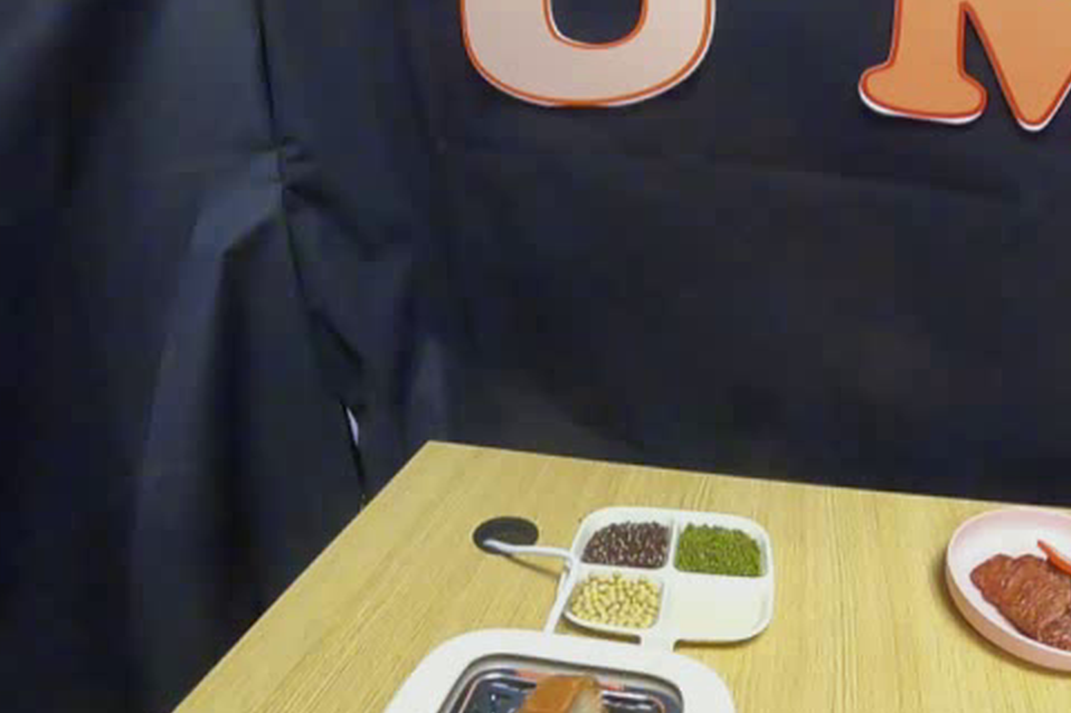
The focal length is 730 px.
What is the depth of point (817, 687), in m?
0.446
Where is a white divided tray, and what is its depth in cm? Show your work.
Location: (716, 609)
Edge pixels: (567, 569), (774, 589)
Size in the image = √((774 - 567)² + (589 - 569)²) = 208 px
Actual size ≈ 15.4 cm
Distance = focal length × actual size / size in the image = 730 × 15.4 / 208 = 54.0 cm
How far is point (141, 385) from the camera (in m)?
0.696
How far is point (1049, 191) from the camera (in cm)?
56.9
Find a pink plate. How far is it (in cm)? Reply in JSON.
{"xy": [1005, 530], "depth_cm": 56.6}
